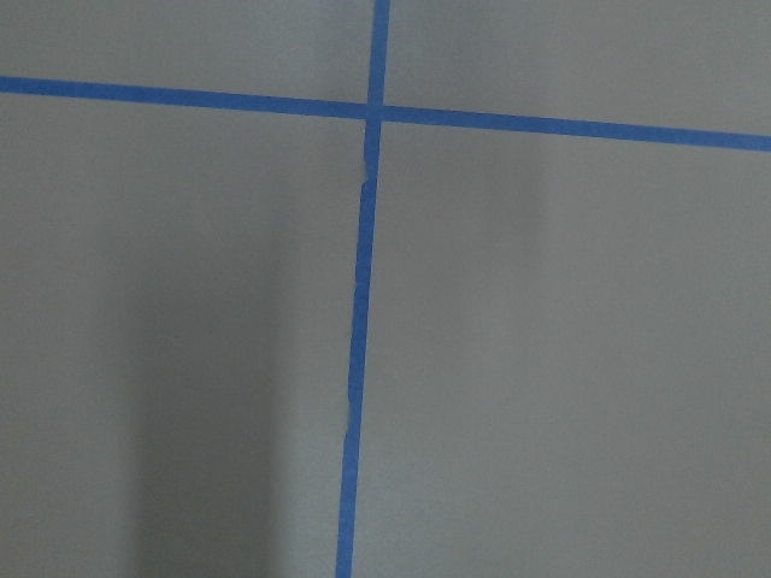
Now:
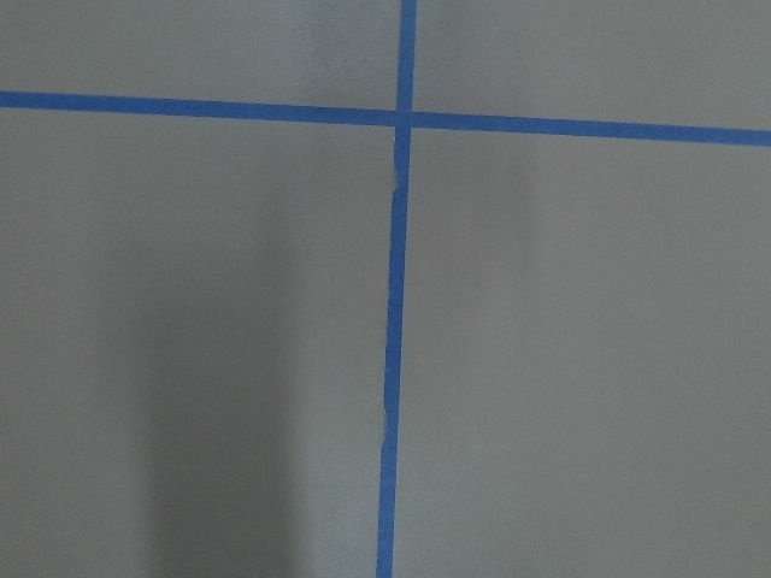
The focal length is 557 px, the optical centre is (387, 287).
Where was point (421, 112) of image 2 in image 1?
[392, 106]
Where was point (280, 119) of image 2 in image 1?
[251, 109]
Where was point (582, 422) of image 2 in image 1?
[544, 417]
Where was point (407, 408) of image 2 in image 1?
[371, 400]
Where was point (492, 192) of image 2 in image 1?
[460, 187]
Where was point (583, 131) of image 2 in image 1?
[553, 129]
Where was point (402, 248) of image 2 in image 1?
[370, 241]
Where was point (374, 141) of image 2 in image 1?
[343, 134]
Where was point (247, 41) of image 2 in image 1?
[220, 30]
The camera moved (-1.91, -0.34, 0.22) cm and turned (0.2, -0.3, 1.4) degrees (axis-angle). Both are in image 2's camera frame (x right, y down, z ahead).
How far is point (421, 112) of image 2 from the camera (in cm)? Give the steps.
Same point in image 1: (392, 106)
Lens distortion: small
Corrected for the turn = (392, 106) rotated by (-0.2, 0.3, -1.4) degrees = (391, 108)
Parallax in x = 391 - 421 = -30 px
Pixels from centre = 391 - 387 = 4 px
Depth = (focal length * move right - pixels from centre * move ahead) / parallax = (557 * (-1.91) - 4 * 0.22) / (-30) = (-1063.87 - 0.88) / (-30) = -1064.75 / (-30) = 35.5 cm
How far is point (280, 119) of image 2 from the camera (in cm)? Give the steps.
Same point in image 1: (251, 109)
Lens distortion: small
Corrected for the turn = (251, 109) rotated by (-0.2, 0.3, -1.4) degrees = (250, 115)
Parallax in x = 250 - 280 = -30 px
Pixels from centre = 250 - 387 = -137 px
Depth = (focal length * move right - pixels from centre * move ahead) / parallax = (557 * (-1.91) - (-137) * 0.22) / (-30) = (-1063.87 - (-30.14)) / (-30) = -1033.73 / (-30) = 34.5 cm
